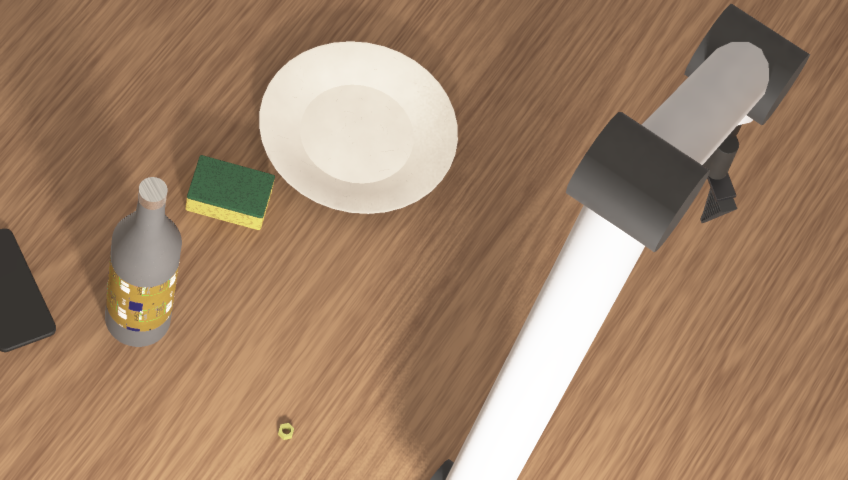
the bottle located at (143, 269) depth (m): 2.6
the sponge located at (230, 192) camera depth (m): 2.8
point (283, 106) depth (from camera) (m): 2.9
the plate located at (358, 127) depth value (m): 2.9
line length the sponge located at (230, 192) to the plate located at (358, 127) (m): 0.2
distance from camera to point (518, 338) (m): 2.3
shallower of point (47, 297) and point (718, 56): point (718, 56)
